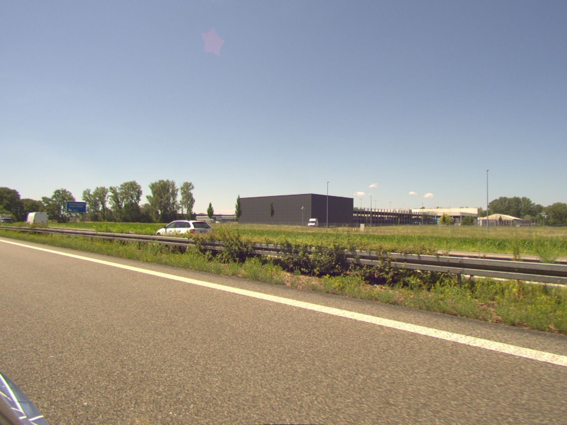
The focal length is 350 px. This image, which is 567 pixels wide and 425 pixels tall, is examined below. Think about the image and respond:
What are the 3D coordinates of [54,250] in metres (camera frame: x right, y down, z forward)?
(-10.98, 1.77, 17.06)

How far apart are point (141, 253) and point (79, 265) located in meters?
3.74

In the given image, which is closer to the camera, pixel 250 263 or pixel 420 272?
pixel 420 272

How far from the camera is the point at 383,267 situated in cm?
769

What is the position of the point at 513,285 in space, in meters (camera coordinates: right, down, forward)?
(4.48, 1.39, 6.84)

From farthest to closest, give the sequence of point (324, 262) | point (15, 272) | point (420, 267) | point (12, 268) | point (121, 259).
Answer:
point (121, 259)
point (12, 268)
point (15, 272)
point (324, 262)
point (420, 267)

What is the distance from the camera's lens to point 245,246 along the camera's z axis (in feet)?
34.9

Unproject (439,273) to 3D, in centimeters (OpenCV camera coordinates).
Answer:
(321, 123, 724)

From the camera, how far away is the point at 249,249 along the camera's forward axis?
10481 millimetres

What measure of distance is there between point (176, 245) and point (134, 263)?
6.29ft

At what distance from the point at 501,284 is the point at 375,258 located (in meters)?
2.49

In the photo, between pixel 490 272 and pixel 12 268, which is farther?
pixel 12 268

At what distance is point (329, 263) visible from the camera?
8500 millimetres

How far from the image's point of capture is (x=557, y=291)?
624 centimetres

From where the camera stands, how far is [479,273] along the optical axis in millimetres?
6354

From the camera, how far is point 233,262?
39.0ft

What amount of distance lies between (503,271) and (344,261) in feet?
10.6

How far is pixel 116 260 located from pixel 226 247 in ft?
14.3

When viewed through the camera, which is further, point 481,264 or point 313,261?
point 313,261

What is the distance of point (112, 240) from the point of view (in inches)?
683

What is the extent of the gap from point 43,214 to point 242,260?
58330 mm

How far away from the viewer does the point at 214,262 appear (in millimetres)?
12023

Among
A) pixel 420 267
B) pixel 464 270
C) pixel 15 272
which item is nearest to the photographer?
pixel 464 270
